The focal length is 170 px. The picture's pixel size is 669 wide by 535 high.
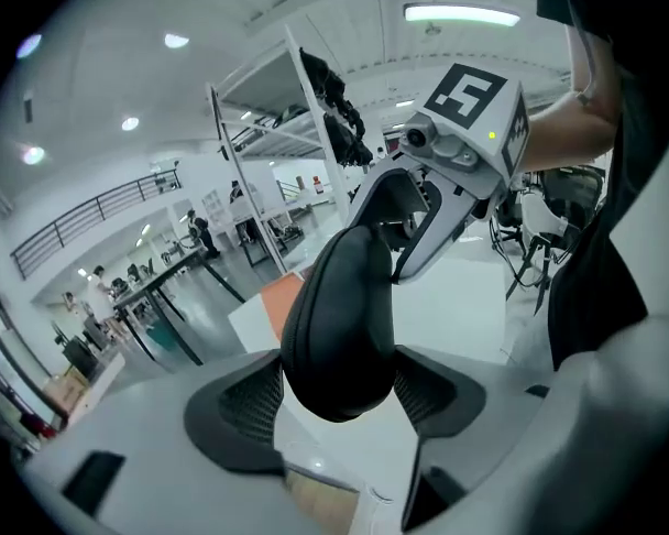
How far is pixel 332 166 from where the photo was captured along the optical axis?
0.726 metres

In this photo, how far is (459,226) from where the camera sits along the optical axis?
0.117 metres

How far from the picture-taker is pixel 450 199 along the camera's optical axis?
0.120 meters

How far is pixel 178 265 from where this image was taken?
918 mm

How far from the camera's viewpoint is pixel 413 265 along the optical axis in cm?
13.6

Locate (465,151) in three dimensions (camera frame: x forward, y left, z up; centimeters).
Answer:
(10.8, -11.7, 10.4)

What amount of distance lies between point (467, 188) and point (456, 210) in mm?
23

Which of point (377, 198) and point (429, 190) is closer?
point (429, 190)

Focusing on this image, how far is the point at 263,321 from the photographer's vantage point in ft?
1.689

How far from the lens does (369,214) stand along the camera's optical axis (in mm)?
182

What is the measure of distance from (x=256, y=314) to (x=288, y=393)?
1.140 feet

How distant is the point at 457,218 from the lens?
117 millimetres

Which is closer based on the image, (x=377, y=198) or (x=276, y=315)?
(x=377, y=198)

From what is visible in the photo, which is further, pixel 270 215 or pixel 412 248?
pixel 270 215

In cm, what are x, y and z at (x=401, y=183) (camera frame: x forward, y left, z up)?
(16.8, -7.4, 9.4)

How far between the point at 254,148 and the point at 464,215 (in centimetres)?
111.7

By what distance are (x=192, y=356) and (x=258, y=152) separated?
4.555ft

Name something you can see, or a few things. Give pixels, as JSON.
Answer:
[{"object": "case", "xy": [340, 320]}]
